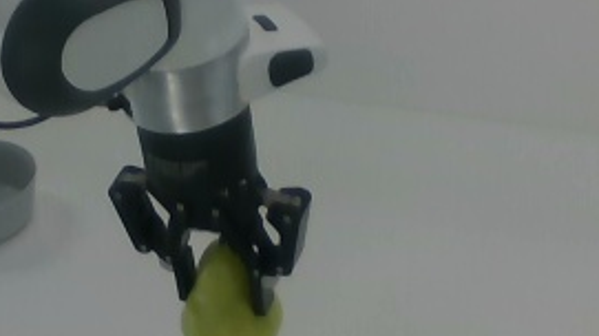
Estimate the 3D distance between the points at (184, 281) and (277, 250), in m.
0.09
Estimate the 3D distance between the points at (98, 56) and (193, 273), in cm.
28.7
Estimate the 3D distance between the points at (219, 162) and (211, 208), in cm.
4.9
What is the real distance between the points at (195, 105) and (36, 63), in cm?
13.2
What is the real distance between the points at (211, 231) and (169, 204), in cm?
3.3
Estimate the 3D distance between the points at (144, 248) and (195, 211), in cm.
6.0
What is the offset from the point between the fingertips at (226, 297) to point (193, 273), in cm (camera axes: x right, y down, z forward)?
-2.3, -1.7, 0.8
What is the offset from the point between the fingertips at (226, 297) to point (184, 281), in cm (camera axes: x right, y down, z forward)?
-3.0, -1.2, -0.5
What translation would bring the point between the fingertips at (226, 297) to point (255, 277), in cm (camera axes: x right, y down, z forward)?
1.6, -1.8, -4.1
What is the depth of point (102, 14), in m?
0.71
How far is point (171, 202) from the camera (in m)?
0.89
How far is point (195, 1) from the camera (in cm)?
76.7
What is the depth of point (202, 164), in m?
0.84
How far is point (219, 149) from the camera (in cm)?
83.7
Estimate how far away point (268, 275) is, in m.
0.91
